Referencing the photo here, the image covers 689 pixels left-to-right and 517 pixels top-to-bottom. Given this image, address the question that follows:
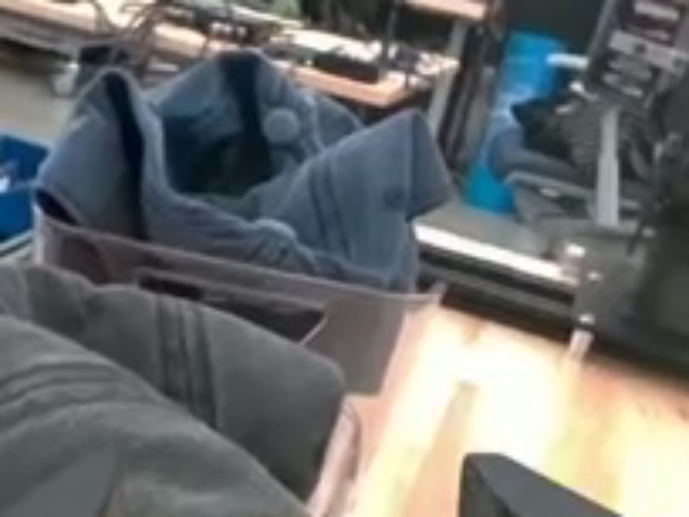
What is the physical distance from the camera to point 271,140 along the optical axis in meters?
0.512

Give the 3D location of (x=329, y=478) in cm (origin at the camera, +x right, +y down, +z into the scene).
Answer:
(-0.5, 6.1, 30.3)

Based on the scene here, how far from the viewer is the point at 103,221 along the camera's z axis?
40.3 centimetres

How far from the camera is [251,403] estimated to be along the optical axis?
11.13 inches

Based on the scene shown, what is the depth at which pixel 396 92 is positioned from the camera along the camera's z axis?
211.2 centimetres

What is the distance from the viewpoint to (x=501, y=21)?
4602mm

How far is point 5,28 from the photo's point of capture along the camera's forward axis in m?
2.339

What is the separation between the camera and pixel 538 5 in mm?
4699

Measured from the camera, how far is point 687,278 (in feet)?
2.394

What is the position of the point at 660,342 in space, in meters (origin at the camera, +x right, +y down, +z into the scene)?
(0.202, 0.056, 0.742)

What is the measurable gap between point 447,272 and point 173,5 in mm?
1761

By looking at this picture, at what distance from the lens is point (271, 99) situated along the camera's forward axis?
1.679 ft

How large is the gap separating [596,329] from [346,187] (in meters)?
0.355

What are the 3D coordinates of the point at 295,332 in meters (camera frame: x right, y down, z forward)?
(-0.020, 0.029, 0.430)
